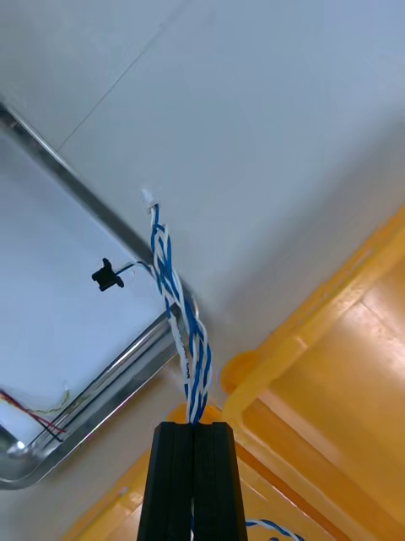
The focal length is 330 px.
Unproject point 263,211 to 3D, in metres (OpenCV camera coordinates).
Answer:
(0.060, -0.052, 0.294)

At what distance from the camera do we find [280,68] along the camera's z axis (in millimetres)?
274

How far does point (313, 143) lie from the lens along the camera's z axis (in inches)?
11.22

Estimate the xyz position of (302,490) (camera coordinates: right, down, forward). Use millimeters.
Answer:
(87, 178, 267)

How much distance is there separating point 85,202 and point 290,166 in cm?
18.0

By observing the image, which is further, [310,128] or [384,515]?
[384,515]

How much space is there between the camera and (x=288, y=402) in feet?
1.060

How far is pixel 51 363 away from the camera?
0.309 m

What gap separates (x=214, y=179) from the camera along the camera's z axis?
0.946 feet

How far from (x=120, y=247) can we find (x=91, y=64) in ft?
0.496

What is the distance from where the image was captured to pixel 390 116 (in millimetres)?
282

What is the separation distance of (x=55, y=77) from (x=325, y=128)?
23.0 centimetres

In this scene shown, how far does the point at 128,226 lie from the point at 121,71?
127mm

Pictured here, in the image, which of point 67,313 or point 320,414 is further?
point 320,414

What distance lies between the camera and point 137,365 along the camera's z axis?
29.2 centimetres

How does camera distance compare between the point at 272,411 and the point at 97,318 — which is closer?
the point at 97,318

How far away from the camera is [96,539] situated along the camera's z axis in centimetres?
26.7
